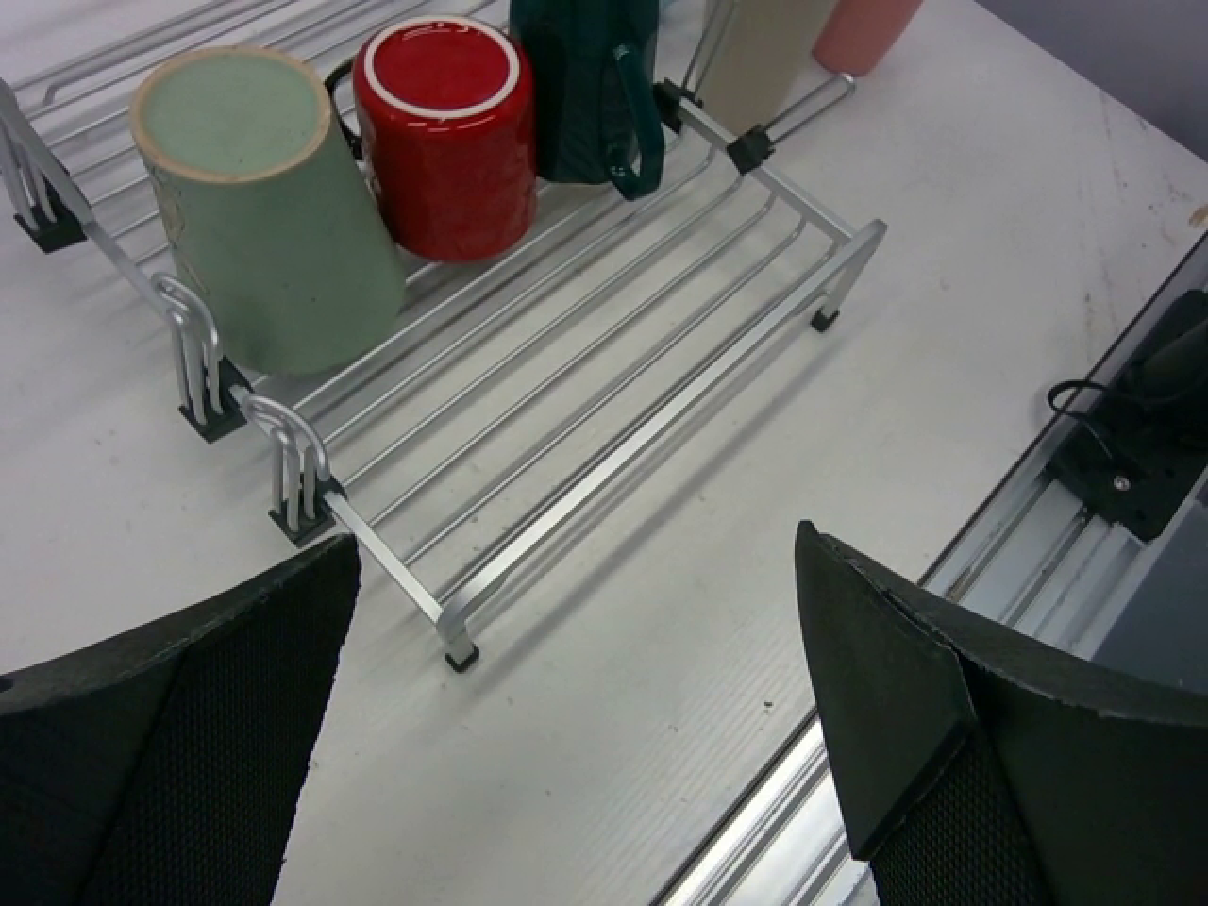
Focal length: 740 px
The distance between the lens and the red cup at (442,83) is 32.8cm.
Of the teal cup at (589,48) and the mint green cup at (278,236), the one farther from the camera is the teal cup.
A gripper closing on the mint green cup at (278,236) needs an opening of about 8.1cm.
